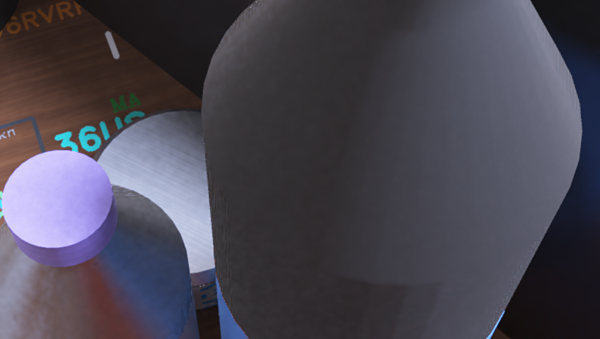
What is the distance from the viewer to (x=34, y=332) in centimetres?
33.2

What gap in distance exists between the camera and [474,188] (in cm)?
22.7

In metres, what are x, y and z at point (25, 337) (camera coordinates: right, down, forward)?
(-0.082, 0.050, 0.334)

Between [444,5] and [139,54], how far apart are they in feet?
1.18

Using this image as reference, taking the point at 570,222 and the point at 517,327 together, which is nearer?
the point at 570,222

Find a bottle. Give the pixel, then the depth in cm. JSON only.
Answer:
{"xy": [89, 258], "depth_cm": 31.1}

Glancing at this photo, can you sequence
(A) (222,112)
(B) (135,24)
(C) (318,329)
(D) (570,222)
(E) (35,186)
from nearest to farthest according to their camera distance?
(A) (222,112) < (C) (318,329) < (E) (35,186) < (D) (570,222) < (B) (135,24)

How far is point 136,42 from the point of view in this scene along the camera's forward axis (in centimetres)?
53.7

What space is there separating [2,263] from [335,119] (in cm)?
15.3

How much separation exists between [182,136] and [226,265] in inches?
7.83

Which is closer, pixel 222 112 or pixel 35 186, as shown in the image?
pixel 222 112

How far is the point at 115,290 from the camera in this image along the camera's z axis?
12.87 inches

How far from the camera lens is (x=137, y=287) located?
333mm

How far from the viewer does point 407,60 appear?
0.21 m

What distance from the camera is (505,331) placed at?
18.77 inches

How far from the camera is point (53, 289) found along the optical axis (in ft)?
1.05

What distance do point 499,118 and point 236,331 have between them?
0.13m

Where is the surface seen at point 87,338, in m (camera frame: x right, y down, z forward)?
(-0.063, 0.050, 0.331)
